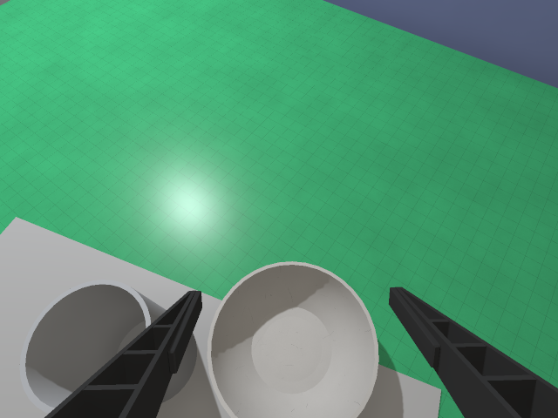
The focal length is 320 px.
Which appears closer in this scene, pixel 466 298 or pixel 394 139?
pixel 466 298

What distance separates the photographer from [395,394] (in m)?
0.265

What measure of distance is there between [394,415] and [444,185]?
24.0 centimetres

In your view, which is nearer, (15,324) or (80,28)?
(15,324)

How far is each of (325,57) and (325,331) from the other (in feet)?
1.265

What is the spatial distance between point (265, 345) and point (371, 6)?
521mm

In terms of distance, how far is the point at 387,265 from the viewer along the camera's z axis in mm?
320

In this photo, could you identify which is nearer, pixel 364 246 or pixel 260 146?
pixel 364 246

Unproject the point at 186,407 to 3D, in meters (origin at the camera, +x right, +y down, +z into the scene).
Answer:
(-0.076, 0.162, 0.262)

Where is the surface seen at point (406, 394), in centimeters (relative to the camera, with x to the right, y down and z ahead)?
(10.5, 15.3, 26.4)

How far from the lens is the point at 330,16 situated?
0.527 meters

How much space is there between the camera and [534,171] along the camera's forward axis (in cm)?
37.2

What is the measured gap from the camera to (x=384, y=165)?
14.93 inches

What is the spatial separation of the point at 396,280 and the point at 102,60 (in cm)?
50.8

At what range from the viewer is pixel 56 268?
0.322 m

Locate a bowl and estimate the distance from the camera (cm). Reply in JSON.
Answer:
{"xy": [292, 346], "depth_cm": 28.0}

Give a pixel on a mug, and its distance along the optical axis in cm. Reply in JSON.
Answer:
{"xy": [88, 340], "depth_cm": 23.8}

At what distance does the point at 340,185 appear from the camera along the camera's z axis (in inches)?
14.43

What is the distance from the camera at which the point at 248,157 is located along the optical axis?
0.389 metres
